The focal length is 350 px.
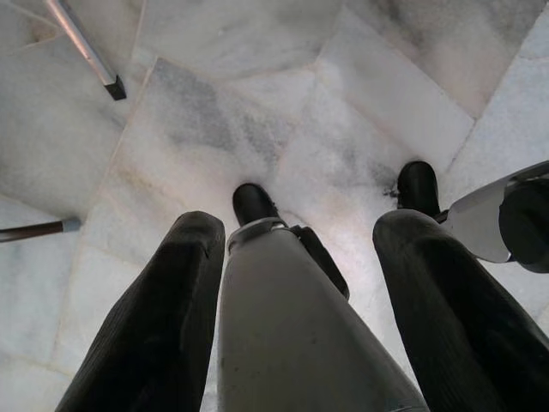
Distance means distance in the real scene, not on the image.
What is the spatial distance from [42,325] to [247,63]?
61.6cm

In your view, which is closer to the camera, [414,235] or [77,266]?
[414,235]

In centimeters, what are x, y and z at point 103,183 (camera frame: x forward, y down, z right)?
(62.0, -4.1, -31.4)

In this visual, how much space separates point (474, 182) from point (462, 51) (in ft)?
0.773

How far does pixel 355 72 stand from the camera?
0.611 m

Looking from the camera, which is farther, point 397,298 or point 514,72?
point 514,72

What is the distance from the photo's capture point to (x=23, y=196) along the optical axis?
618 mm

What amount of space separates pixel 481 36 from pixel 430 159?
0.232m

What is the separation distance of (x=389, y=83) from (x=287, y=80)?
0.592ft

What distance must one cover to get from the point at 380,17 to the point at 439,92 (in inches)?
6.63

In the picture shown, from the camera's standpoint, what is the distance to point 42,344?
654 millimetres

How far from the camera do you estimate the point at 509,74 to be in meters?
0.624

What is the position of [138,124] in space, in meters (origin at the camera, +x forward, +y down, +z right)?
(0.609, -0.143, -0.246)

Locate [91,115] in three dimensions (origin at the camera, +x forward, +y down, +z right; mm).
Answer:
(604, -159, -328)

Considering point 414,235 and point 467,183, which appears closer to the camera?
point 414,235

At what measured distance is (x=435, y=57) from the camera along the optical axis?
61.4cm

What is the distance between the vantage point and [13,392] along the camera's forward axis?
2.184 feet

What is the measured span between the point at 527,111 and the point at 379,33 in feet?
1.016

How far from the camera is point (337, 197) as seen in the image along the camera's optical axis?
63.6 cm

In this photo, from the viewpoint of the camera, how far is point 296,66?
60.7 centimetres

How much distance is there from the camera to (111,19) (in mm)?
585
